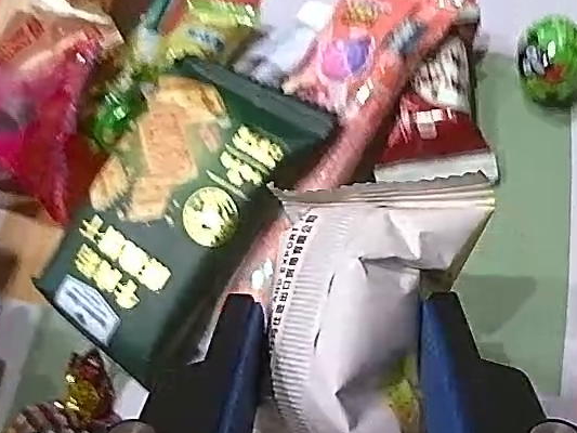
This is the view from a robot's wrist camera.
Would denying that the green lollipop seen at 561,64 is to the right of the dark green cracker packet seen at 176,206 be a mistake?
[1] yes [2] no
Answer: [1] yes
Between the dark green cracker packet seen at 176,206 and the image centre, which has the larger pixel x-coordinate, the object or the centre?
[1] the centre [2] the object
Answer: [1] the centre
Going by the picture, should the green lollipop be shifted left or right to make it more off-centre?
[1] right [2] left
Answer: [1] right
